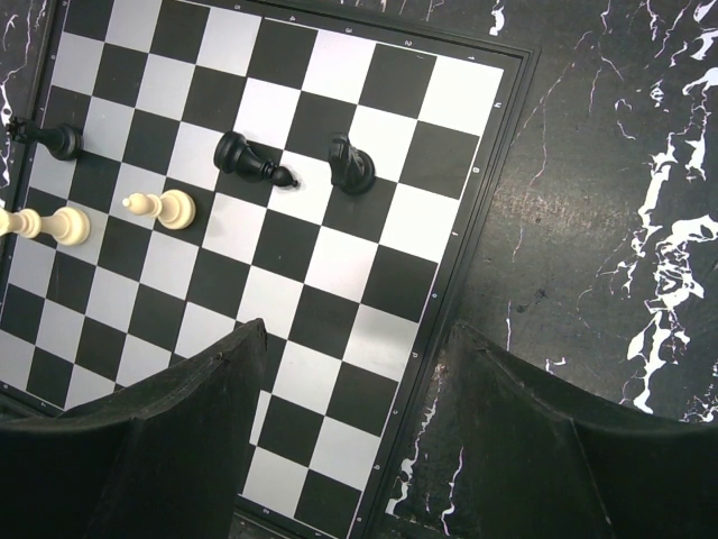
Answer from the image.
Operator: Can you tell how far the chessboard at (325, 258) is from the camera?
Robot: 0.256m.
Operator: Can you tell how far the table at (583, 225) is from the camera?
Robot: 0.243m.
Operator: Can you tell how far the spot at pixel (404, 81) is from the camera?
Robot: 0.241m.
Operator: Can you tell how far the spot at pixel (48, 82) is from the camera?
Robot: 0.296m.
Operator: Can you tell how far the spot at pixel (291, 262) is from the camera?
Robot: 0.261m.
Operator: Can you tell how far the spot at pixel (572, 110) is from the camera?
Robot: 0.241m.
